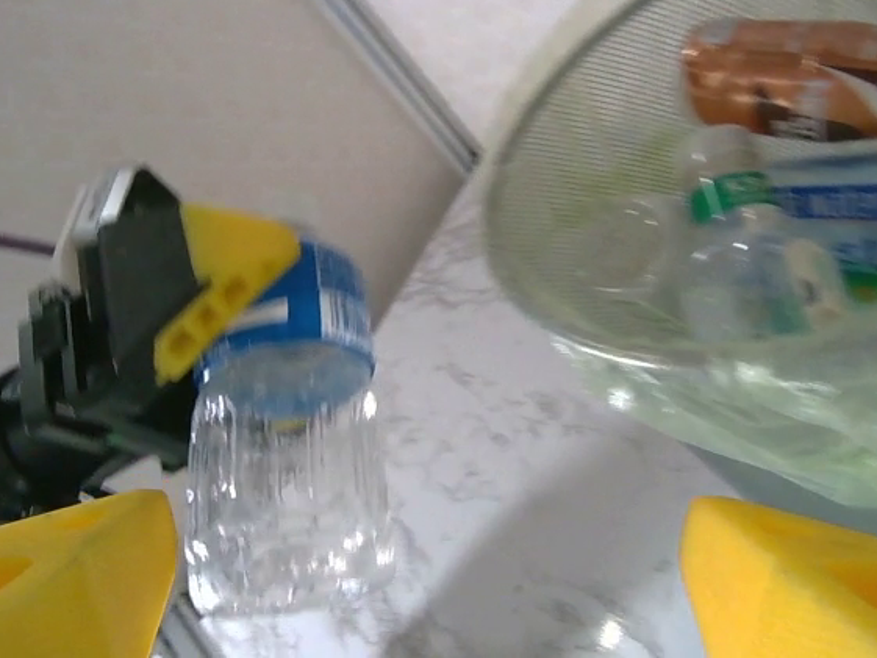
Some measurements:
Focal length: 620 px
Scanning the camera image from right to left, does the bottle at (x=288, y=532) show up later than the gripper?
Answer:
Yes.
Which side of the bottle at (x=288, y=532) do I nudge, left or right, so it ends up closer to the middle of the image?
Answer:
Left.
